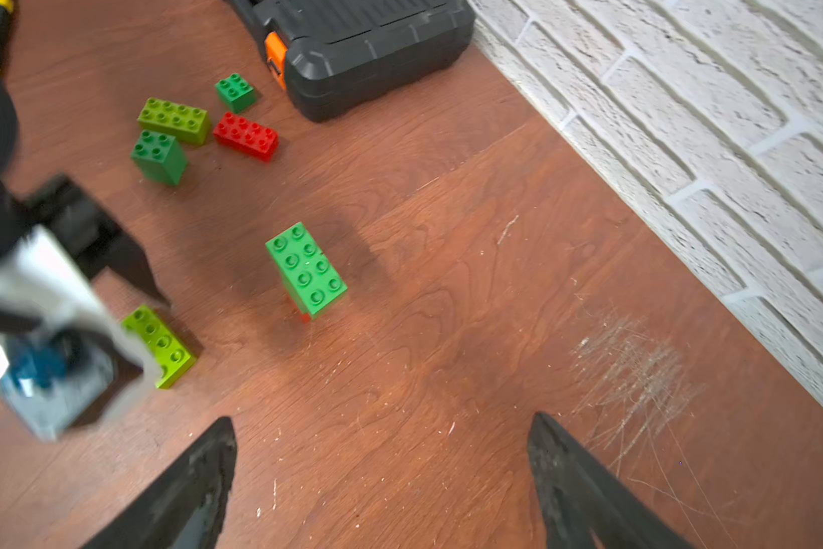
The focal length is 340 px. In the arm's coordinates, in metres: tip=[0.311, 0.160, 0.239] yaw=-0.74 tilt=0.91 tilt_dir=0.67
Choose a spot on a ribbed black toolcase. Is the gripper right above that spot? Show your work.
Ribbed black toolcase: pixel (342, 24)
Spot straight below the gripper: (332, 416)
Offset right in the image ≈ -0.023 m (as if seen from straight overhead; perspective puts the point's pixel right of the landing spot)
Offset up in the image ≈ 0.380 m
Image right, in the arm's axes = (cos(yaw), sin(yaw)) = (cos(-0.74), sin(-0.74)) = (0.738, -0.674)
Image up, in the arm's axes = (-sin(yaw), cos(yaw)) = (0.674, 0.738)
Move = offset right × image right + offset up × image up = -0.023 × (0.738, -0.674) + 0.380 × (0.674, 0.738) = (0.239, 0.296) m
Goal = tip + move = (0.311, 0.160) + (0.239, 0.296) = (0.550, 0.456) m
Distance to move = √(0.239² + 0.296²) = 0.380 m
Lined up (within 0.02 m)? 0.380 ≥ 0.02, so no
